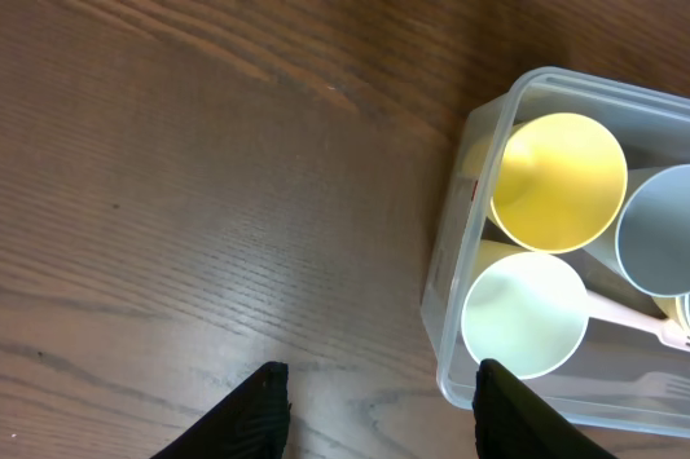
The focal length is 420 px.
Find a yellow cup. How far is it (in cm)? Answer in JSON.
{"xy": [563, 172], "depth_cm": 26.9}
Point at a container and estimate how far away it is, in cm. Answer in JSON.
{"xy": [632, 385], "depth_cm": 36.1}
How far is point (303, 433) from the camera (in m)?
0.334
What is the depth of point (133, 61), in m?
0.268
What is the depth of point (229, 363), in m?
0.316
